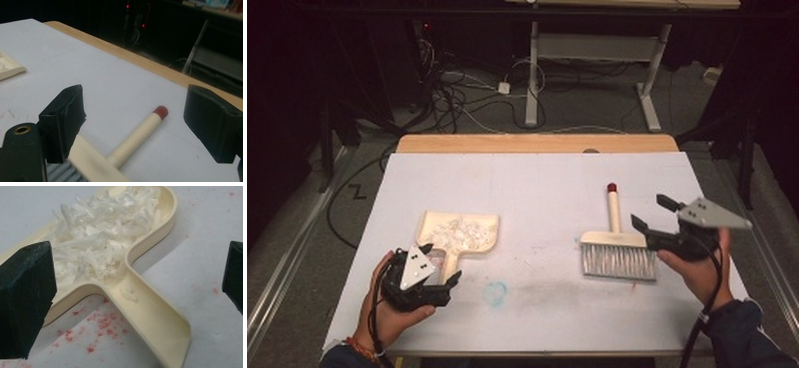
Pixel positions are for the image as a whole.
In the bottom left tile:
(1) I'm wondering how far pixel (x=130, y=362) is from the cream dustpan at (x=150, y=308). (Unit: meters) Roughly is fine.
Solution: 0.04 m
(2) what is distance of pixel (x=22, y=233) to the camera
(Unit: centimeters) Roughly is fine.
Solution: 24 cm
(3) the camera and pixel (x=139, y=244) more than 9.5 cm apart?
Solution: Yes
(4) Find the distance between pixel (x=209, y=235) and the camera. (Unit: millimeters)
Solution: 185 mm
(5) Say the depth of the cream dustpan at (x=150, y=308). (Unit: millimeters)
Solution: 164 mm
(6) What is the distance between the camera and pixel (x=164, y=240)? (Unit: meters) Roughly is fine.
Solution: 0.19 m
